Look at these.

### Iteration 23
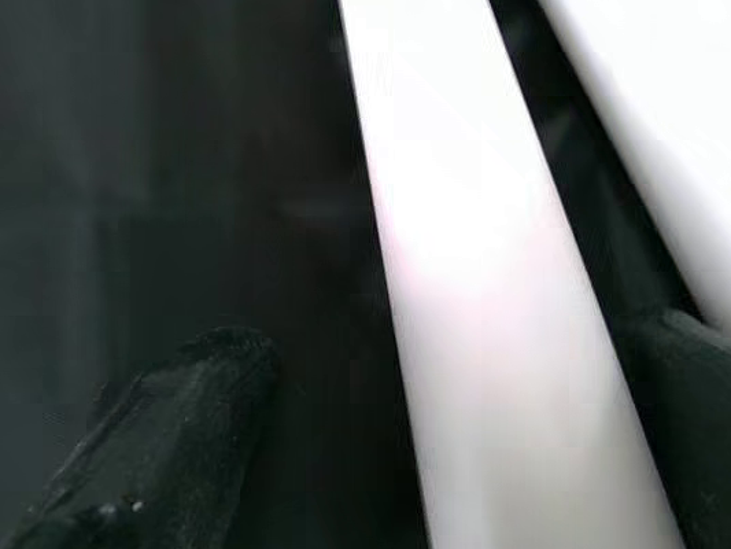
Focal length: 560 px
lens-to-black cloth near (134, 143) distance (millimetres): 122

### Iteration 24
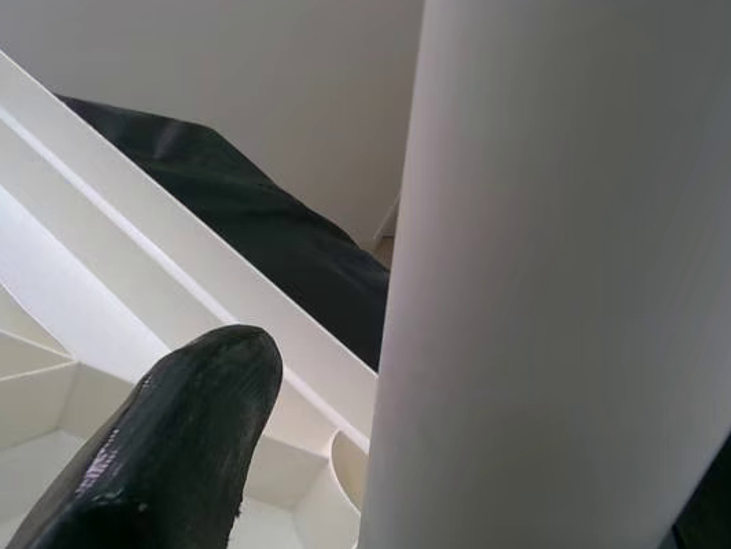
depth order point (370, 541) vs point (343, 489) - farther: point (343, 489)

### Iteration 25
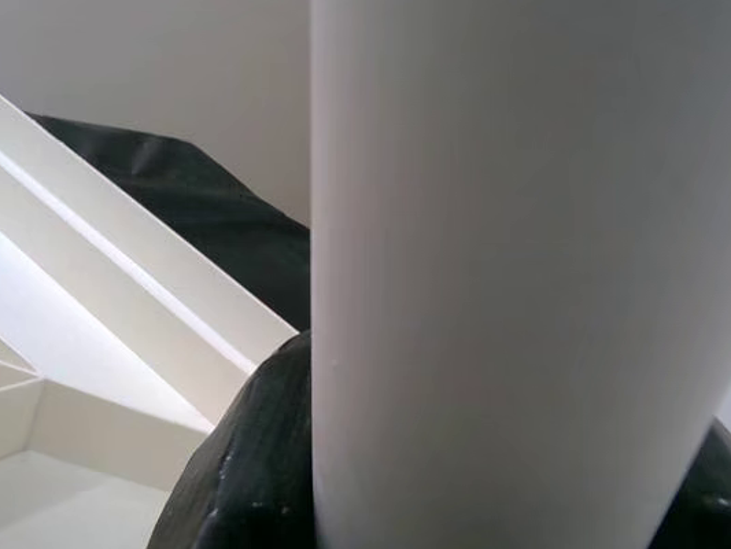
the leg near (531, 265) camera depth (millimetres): 50
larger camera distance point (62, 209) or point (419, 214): point (62, 209)
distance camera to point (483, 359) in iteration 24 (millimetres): 54
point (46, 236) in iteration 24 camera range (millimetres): 289
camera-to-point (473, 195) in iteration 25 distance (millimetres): 48
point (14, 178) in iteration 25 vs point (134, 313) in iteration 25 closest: point (134, 313) in iteration 25
